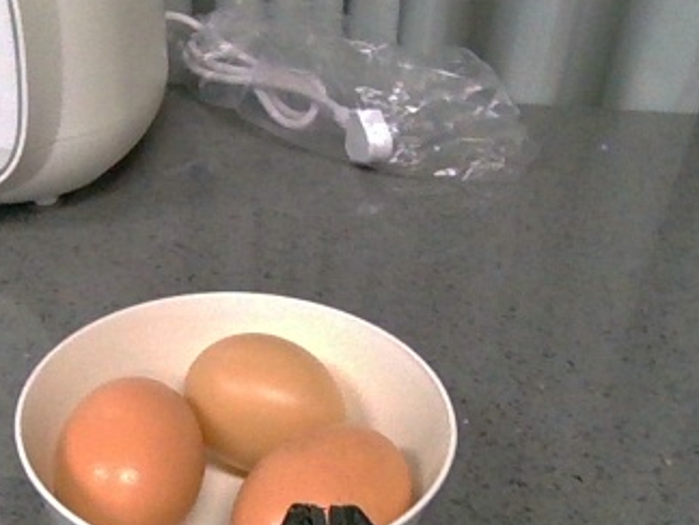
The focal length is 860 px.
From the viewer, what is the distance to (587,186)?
0.535 meters

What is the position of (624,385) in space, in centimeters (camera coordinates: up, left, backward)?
(-4.9, -10.6, -34.8)

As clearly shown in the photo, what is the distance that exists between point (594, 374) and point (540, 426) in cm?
4.6

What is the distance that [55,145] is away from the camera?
1.330 feet

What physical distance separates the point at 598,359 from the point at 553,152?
25.0cm

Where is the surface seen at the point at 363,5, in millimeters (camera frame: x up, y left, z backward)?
(183, -8, -640)

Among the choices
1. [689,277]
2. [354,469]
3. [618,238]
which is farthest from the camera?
[618,238]

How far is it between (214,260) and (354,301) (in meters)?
0.073

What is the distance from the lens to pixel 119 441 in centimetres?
22.5

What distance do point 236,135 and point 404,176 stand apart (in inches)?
4.68

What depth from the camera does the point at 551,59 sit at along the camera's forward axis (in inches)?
26.35

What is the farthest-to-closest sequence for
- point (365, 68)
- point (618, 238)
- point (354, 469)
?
point (365, 68) > point (618, 238) > point (354, 469)

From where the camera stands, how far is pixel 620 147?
60.3cm

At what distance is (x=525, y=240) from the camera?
0.460 meters

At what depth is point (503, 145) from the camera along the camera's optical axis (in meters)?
0.530

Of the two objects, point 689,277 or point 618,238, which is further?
point 618,238

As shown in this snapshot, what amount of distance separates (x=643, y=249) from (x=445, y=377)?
17.3cm

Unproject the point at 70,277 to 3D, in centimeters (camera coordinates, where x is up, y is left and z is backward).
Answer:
(-0.7, 12.8, -38.3)

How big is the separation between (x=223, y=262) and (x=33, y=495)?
0.567 feet

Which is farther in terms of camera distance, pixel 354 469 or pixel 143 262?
pixel 143 262

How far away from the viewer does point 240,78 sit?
591mm

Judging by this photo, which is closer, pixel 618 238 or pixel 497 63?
pixel 618 238

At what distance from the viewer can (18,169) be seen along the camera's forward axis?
1.292 feet
